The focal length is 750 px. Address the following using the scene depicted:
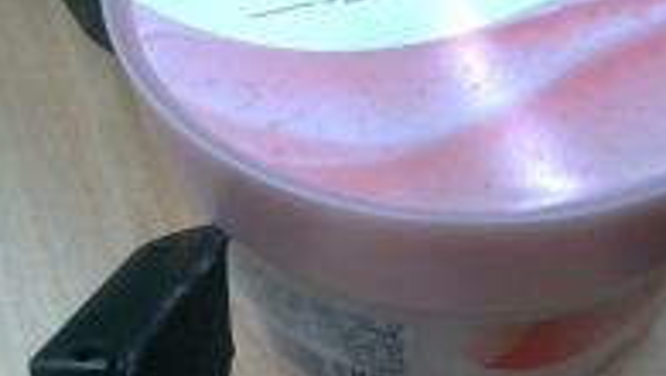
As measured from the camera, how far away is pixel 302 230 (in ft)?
0.303

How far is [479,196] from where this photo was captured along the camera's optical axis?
0.279 feet

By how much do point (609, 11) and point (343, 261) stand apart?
0.161 ft

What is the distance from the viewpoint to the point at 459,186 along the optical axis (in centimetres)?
8.6

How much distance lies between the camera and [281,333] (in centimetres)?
12.5

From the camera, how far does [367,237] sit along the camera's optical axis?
8.8cm

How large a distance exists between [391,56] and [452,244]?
2.7 centimetres

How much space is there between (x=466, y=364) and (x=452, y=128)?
0.038 meters

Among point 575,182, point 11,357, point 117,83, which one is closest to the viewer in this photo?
point 575,182

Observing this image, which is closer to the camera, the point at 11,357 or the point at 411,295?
the point at 411,295

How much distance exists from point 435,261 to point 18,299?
104 mm

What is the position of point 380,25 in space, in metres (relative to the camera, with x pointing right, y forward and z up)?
(0.007, 0.101, 0.022)

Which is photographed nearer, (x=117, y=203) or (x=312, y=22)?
(x=312, y=22)

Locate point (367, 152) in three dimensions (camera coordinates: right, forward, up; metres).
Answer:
(0.004, 0.090, 0.004)

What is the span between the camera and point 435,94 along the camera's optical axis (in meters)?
0.094

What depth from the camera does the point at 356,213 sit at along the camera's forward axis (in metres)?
0.086

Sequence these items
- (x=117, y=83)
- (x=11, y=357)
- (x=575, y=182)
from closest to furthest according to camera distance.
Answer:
(x=575, y=182)
(x=11, y=357)
(x=117, y=83)

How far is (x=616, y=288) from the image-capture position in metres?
0.097

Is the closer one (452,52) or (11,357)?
(452,52)

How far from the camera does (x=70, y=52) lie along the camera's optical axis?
0.198 metres

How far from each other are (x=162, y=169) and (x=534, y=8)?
10.0cm

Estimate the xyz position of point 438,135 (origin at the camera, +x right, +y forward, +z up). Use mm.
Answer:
(13, 91, 6)
